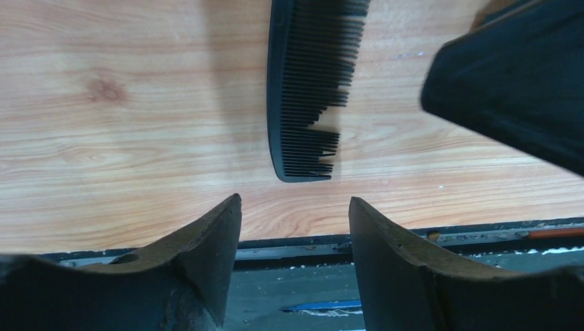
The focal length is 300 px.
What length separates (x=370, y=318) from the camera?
0.106 meters

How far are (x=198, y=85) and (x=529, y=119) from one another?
119 millimetres

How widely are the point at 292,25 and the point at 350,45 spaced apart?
0.025 m

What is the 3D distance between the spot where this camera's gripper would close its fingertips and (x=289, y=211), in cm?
3.6

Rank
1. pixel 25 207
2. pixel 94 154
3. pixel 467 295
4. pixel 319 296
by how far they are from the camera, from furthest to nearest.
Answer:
pixel 319 296, pixel 25 207, pixel 94 154, pixel 467 295

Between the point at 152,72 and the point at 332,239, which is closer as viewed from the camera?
the point at 152,72

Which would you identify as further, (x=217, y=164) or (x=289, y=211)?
(x=289, y=211)

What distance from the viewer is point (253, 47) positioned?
11.9cm

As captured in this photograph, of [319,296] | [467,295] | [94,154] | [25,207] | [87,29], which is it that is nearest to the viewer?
[467,295]

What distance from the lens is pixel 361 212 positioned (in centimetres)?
12.1

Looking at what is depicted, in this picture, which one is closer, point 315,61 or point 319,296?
point 315,61

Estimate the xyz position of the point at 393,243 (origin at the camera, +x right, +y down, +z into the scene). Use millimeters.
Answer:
(29, 22, 89)

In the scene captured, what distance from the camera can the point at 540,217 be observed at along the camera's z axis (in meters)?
0.192

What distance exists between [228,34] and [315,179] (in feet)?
0.278

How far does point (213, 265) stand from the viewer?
9.7cm

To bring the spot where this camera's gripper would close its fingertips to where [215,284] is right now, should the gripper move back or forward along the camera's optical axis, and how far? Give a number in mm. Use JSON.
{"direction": "back", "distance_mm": 50}

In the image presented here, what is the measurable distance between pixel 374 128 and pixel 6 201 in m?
0.218

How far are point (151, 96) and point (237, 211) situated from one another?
6.5cm

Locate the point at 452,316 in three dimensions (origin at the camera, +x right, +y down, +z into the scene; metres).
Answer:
(0.030, 0.028, 0.056)

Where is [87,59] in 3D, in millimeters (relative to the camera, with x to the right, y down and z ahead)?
(-87, -45, 122)

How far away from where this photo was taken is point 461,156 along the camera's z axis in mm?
157

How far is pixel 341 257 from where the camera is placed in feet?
0.742

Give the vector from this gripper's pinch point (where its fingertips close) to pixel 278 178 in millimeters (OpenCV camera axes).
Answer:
(-9, -11, 17)

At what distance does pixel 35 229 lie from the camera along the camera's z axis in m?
0.194

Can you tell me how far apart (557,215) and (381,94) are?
15.6 centimetres

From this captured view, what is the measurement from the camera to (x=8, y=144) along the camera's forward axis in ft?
0.489

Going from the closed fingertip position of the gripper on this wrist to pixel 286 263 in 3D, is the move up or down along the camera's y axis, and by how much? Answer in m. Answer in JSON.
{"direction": "down", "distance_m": 0.055}
